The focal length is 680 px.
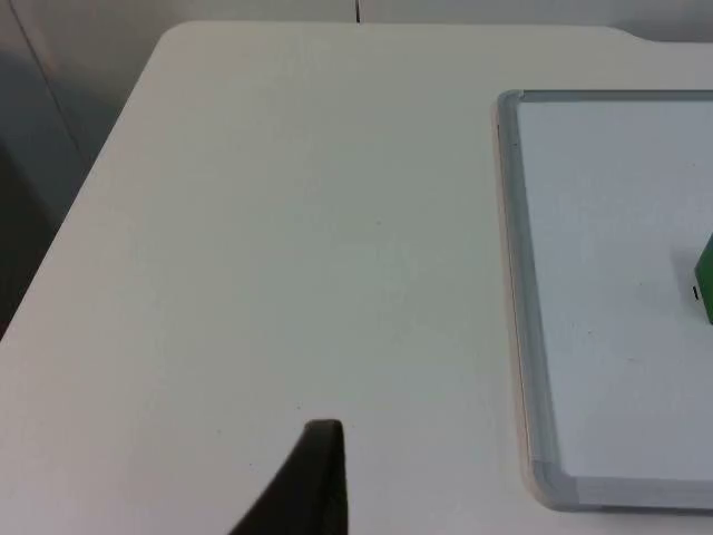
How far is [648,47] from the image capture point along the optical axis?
689 millimetres

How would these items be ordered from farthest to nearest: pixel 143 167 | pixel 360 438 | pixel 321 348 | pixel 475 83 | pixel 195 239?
pixel 475 83 → pixel 143 167 → pixel 195 239 → pixel 321 348 → pixel 360 438

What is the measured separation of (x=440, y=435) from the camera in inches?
16.49

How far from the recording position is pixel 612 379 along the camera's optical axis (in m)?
0.439

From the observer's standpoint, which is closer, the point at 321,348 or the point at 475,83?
the point at 321,348

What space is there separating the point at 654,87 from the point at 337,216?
335 millimetres

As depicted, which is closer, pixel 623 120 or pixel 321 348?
pixel 321 348

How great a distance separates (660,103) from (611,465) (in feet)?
1.213

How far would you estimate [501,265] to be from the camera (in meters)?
0.507

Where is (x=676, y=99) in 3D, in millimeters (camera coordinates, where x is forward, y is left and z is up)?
(625, -286, 163)

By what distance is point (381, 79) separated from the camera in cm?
66.8

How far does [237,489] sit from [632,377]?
255 mm

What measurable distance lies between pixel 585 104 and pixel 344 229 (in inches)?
10.41

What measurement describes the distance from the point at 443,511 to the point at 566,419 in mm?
97

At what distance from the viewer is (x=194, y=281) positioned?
504 millimetres

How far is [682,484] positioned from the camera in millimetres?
393

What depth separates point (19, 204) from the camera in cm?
100.0

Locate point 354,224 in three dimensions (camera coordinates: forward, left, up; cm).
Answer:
(53.9, 0.5, 4.4)

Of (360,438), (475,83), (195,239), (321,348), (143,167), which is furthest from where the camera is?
(475,83)

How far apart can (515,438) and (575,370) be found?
6.5 centimetres

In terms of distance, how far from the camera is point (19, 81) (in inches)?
32.79

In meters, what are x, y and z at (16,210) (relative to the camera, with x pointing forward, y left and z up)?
(1.008, 0.504, 0.102)

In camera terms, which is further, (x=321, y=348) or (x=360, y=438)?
(x=321, y=348)
